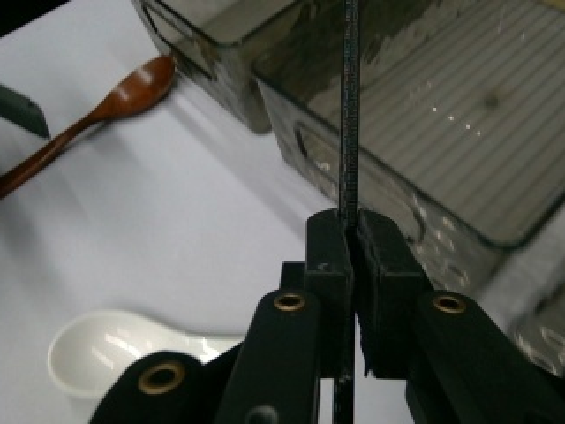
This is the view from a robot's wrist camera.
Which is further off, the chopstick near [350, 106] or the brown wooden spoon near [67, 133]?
The brown wooden spoon.
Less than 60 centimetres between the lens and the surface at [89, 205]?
Yep.
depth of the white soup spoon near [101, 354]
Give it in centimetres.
20.7 centimetres.
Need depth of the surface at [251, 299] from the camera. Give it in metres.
0.218 metres.
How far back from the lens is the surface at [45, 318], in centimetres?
24.1 centimetres.
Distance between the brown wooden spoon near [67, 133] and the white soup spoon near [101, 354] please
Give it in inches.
7.1 inches.
